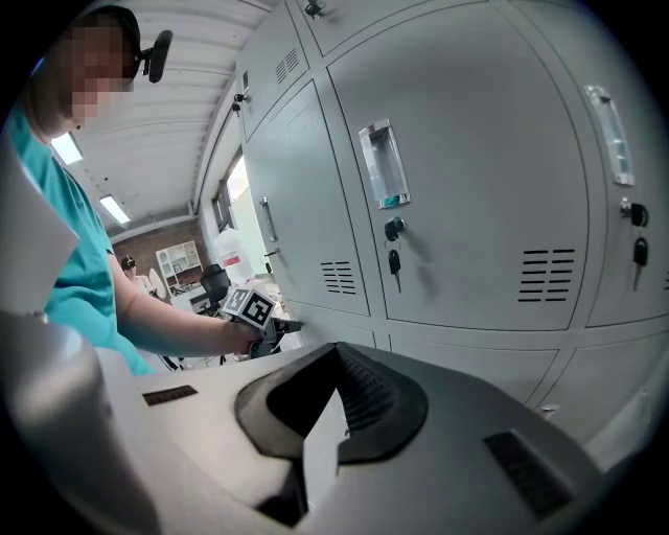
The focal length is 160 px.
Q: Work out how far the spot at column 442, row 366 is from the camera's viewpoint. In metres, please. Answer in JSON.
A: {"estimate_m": 0.198}
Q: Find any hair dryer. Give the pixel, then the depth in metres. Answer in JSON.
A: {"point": null, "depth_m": null}
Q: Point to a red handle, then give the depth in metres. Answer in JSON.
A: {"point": null, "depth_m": null}
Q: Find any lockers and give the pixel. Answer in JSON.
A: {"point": [469, 189]}
